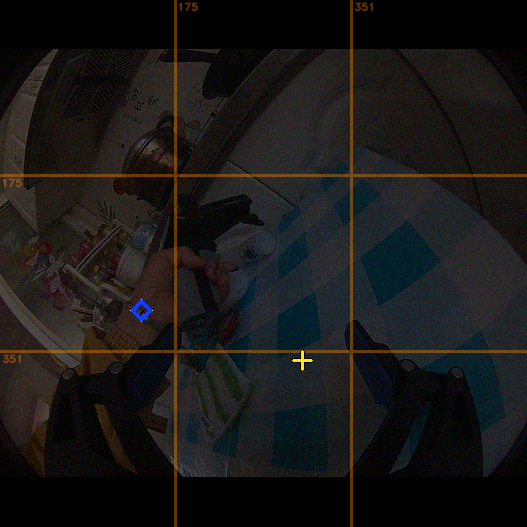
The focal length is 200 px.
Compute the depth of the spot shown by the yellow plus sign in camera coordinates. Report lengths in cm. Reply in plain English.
From where the picture was taken, the spot shown by the yellow plus sign is about 16.2 centimetres away.
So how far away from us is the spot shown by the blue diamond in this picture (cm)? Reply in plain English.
The spot shown by the blue diamond is at a depth of 18.4 centimetres.
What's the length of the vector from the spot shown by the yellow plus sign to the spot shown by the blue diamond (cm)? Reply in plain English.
A string stretched from the spot shown by the yellow plus sign to the spot shown by the blue diamond would measure 16.9 centimetres.
